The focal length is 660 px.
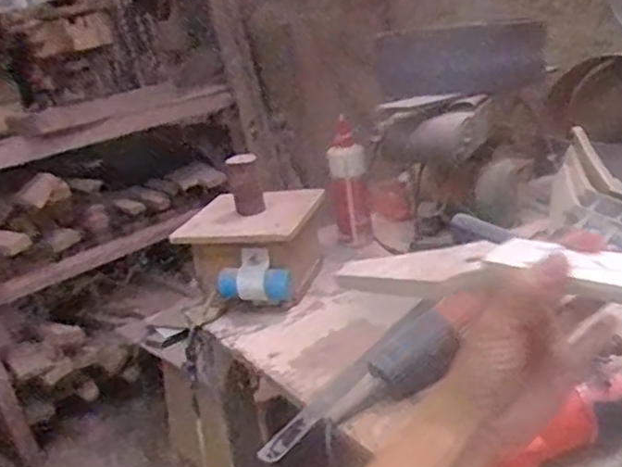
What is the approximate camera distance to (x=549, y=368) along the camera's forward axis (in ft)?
1.354

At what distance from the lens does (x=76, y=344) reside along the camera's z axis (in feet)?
6.183

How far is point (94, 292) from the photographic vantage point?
6.626ft

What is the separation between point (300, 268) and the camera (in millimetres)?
1200

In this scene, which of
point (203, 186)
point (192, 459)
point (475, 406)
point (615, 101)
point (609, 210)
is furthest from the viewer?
point (203, 186)

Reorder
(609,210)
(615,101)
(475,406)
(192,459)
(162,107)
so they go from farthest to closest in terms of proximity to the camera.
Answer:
1. (162,107)
2. (192,459)
3. (615,101)
4. (609,210)
5. (475,406)

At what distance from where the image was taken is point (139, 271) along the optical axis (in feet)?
7.021

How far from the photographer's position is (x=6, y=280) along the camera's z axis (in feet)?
6.216

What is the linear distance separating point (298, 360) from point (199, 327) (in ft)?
0.693

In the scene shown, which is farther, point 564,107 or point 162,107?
point 162,107

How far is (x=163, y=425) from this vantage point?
72.48 inches

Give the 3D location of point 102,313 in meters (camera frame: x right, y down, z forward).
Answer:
(-0.625, 0.244, 2.095)

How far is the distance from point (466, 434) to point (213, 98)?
1.804 metres

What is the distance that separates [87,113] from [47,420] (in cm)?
88.5

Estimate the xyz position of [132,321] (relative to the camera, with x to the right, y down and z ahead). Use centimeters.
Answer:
(-51.3, 25.9, 200.3)

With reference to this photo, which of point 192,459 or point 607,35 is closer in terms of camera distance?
point 607,35

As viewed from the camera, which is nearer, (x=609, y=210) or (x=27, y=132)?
(x=609, y=210)

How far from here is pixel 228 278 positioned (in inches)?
39.46

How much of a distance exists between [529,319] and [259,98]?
71.48 inches

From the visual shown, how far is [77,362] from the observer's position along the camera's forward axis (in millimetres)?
1891

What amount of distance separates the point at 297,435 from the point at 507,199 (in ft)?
2.158

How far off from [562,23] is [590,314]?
43.68 inches

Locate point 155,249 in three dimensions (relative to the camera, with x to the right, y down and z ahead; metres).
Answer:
(-0.470, 0.051, 2.096)
